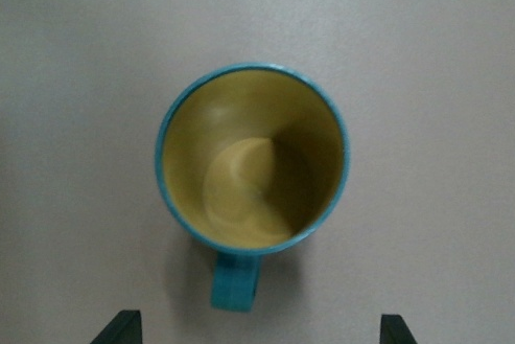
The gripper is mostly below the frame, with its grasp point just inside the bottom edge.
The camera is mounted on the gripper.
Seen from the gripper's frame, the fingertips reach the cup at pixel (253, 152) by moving 1.2 centimetres to the left, 7.3 centimetres up and 10.6 centimetres forward.
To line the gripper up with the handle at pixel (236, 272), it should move 1.1 centimetres to the left and 2.4 centimetres up.
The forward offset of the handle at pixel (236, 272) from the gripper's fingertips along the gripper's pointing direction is 1.0 centimetres.
